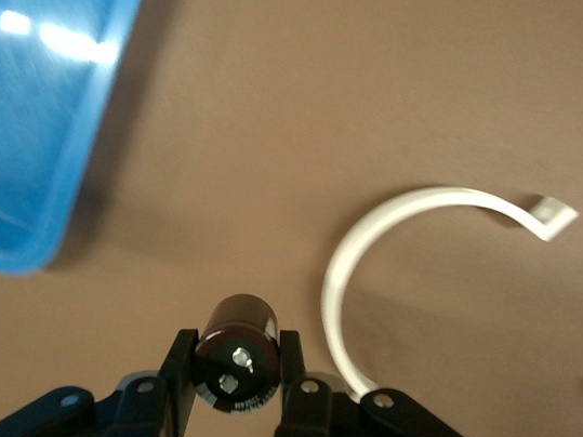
The capacitor and the blue tray differ in depth, and the closer of them is the capacitor.
